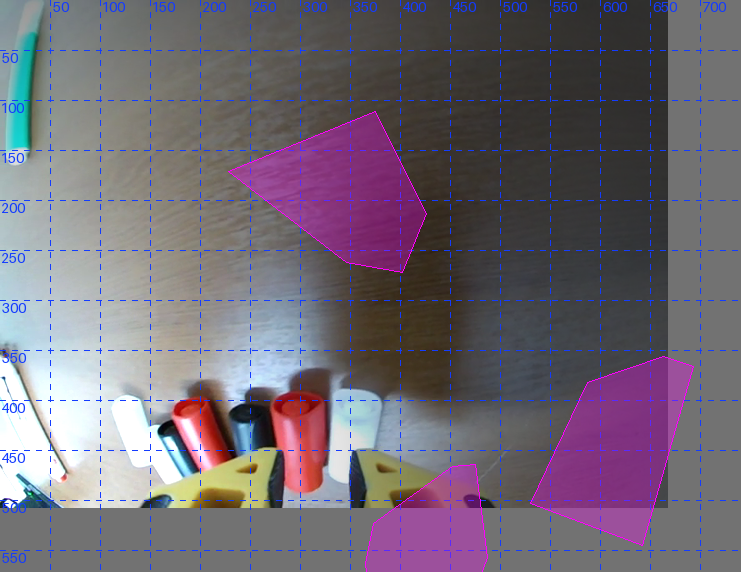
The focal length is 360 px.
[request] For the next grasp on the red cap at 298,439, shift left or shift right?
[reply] left
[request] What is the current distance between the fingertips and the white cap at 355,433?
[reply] 1.8 cm
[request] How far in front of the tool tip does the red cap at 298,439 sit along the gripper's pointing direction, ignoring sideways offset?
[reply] 1.6 cm
